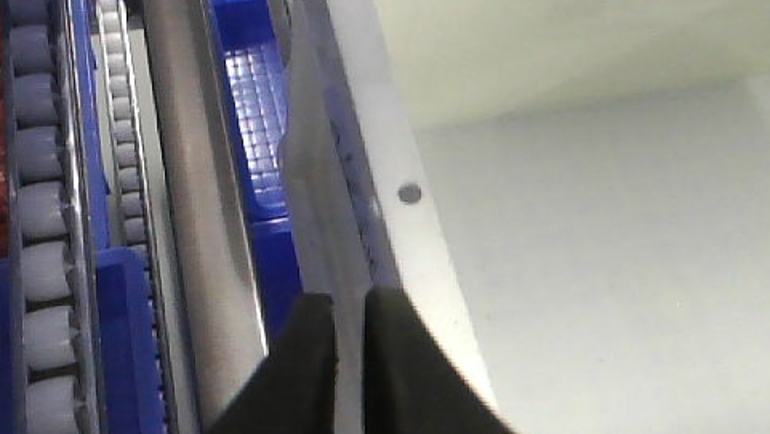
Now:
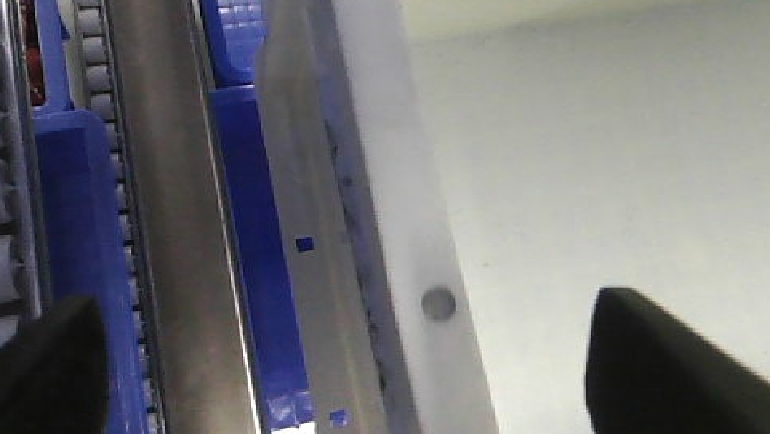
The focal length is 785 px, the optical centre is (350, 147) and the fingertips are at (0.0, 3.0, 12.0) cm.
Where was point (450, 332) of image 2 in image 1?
[417, 209]
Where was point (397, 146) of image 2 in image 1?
[377, 95]
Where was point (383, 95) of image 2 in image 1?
[367, 65]
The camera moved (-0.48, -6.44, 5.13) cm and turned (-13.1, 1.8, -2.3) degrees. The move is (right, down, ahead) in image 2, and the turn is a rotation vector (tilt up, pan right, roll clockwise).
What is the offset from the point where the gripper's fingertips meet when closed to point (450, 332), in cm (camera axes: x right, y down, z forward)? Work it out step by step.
Match in image 1: (417, 209)
Lens distortion: small
Without the rotation = (417, 209) rotated by (13.1, -1.8, 2.3) degrees = (394, 31)
Disparity in y = 31 − 332 = -301 px
Pixels from centre = 31 − 147 = -116 px
Depth = (focal length × move down − pixels from centre × move ahead) / disparity = (785 × (-6.44) − (-116) × 5.13) / (-301) = (-5055.4 − (-595.08)) / (-301) = -4460.32 / (-301) = 14.8 cm
Right of the camera = (x − centre x) × depth / focal length = (450 − 350) × 14.8 / 785 = 1.9 cm
Down from the camera = (y − centre y) × depth / focal length = (332 − 147) × 14.8 / 785 = 3.5 cm
From the fingertips = (right, down, depth) − fingertips = (1.9, 3.5, 14.8) − (0.0, 3.0, 12.0) = (1.9, 0.5, 2.8) cm
Is that point where the fingertips would close? no
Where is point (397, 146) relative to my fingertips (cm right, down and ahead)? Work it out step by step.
Match in image 1: (377, 95)
Lens distortion: small
Without the rotation = (377, 95) rotated by (13.1, -1.8, 2.3) degrees = (359, -91)
Disparity in y = -91 − 146 = -237 px
Pixels from centre = -91 − 147 = -238 px
Depth = (focal length × move down − pixels from centre × move ahead) / disparity = (785 × (-6.44) − (-238) × 5.13) / (-237) = (-5055.4 − (-1220.94)) / (-237) = -3834.46 / (-237) = 16.2 cm
Right of the camera = (x − centre x) × depth / focal length = (397 − 350) × 16.2 / 785 = 1.0 cm
Down from the camera = (y − centre y) × depth / focal length = (146 − 147) × 16.2 / 785 = 0.0 cm
From the fingertips = (right, down, depth) − fingertips = (1.0, 0.0, 16.2) − (0.0, 3.0, 12.0) = (1.0, -3.0, 4.2) cm
Is that point where the fingertips would close? no
